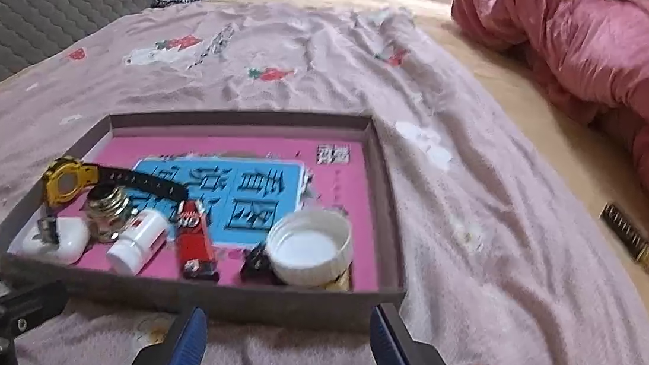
Q1. Any idea how wide the white lid seen at (x=311, y=243) is?
A1. approximately 5.0 cm

